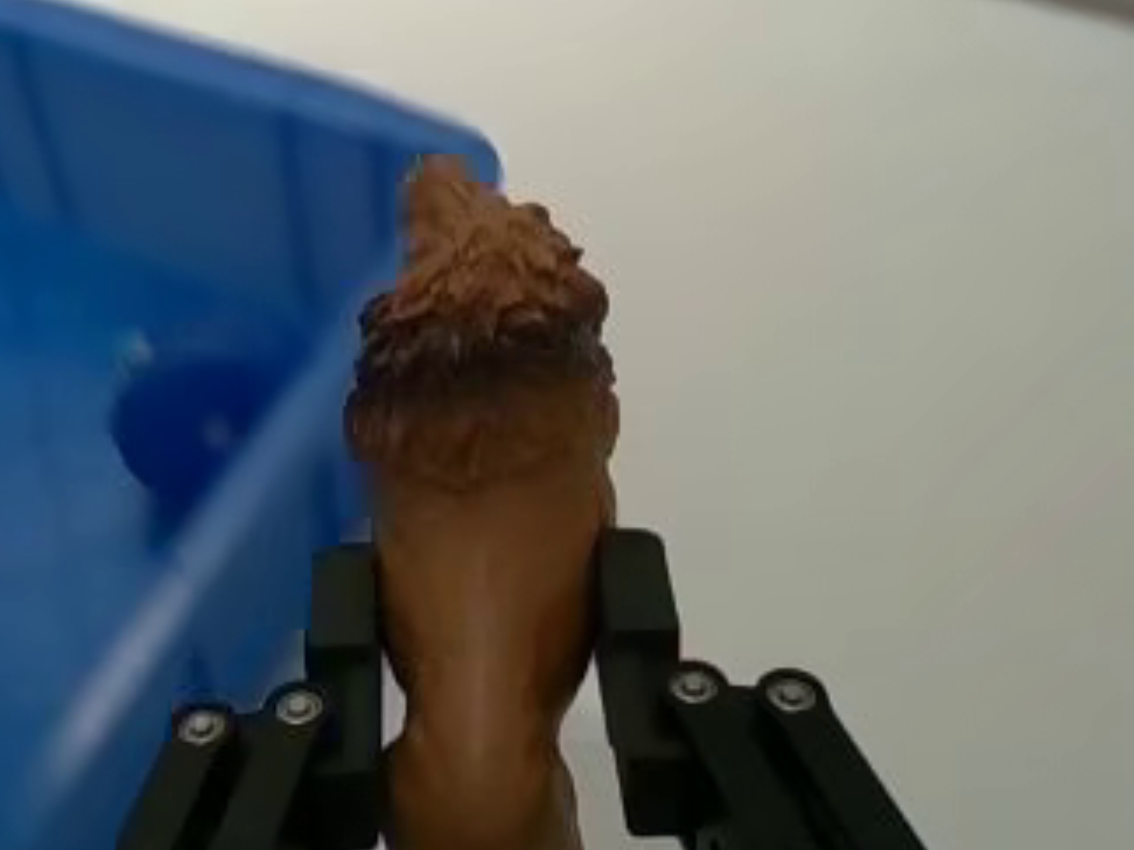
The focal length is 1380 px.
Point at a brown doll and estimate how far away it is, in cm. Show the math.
Pixel: (477, 421)
Endpoints: (379, 515), (610, 515)
Span in the image = 610 - 379 = 231 px
True span ≈ 2.8 cm
Distance = focal length * true span / span in the image = 1380 * 2.8 / 231 = 16.7 cm
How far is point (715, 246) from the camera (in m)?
0.375
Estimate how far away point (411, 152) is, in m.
0.296
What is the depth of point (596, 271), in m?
0.368
